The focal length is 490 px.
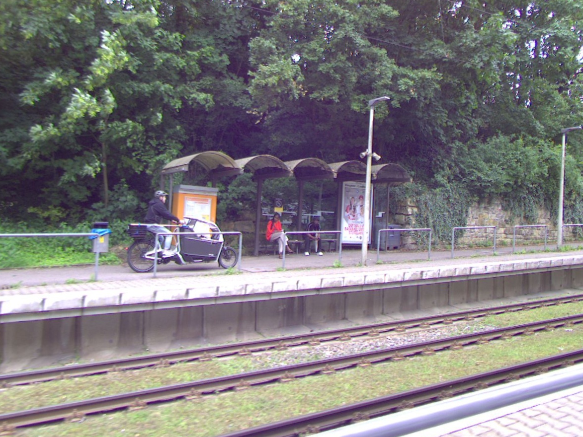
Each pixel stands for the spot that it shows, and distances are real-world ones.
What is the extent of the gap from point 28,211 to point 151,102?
5126 mm

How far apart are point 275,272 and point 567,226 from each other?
17.2 meters

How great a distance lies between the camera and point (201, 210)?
13279 millimetres

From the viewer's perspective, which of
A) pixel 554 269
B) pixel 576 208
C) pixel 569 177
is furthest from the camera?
pixel 576 208

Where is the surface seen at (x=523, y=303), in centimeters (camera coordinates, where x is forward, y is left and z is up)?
(1313, -606, -214)

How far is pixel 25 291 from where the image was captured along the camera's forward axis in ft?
25.3

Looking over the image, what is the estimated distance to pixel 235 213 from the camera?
15258 millimetres

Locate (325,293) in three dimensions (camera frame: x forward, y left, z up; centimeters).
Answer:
(1150, -77, -167)

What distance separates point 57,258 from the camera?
1146 cm

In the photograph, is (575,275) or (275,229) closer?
(275,229)

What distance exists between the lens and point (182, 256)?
11.1m

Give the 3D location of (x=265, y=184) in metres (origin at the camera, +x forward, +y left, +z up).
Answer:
(16.34, 0.90, 1.08)

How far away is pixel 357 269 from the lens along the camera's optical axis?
11339 millimetres

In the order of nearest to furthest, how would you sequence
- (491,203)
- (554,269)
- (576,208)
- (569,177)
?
(554,269), (491,203), (569,177), (576,208)

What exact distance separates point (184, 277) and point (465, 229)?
12.4 m

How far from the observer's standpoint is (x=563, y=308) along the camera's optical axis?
41.1 ft

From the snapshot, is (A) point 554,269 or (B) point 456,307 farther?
(A) point 554,269

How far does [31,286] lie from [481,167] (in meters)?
16.0

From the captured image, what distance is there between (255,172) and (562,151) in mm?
14226

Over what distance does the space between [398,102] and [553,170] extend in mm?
9365

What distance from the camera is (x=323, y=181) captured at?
56.0ft

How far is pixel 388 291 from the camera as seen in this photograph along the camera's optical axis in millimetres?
12620

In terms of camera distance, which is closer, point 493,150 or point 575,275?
point 575,275
